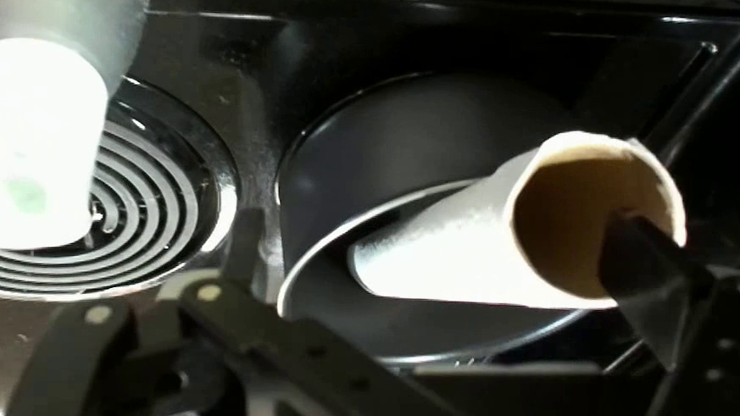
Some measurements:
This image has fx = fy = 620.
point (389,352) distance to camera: 16.3 inches
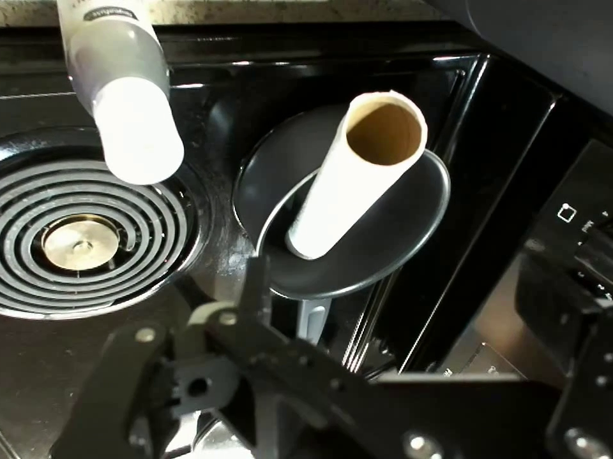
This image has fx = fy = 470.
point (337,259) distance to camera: 20.4 inches
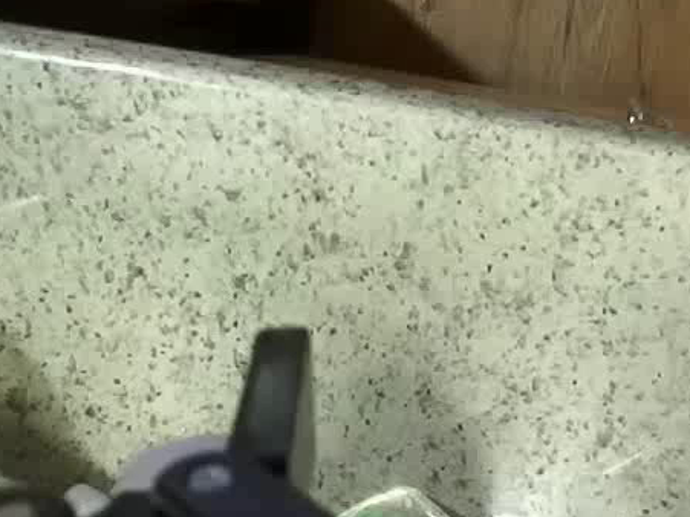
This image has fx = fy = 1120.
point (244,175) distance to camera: 19.4 inches
